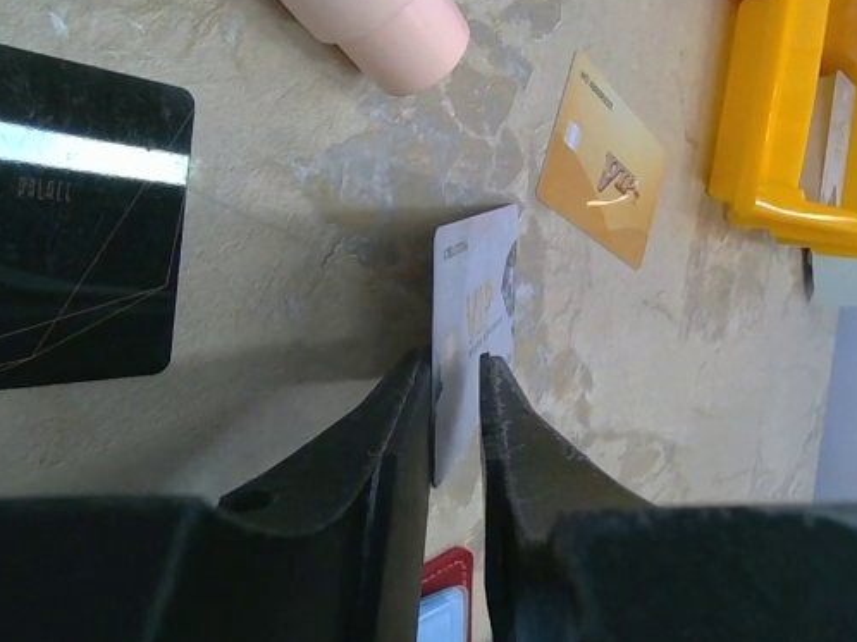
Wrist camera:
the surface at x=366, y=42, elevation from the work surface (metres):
0.019
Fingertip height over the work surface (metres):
0.029
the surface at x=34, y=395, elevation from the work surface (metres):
0.000
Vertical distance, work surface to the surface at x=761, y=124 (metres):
0.029
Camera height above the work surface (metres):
0.124
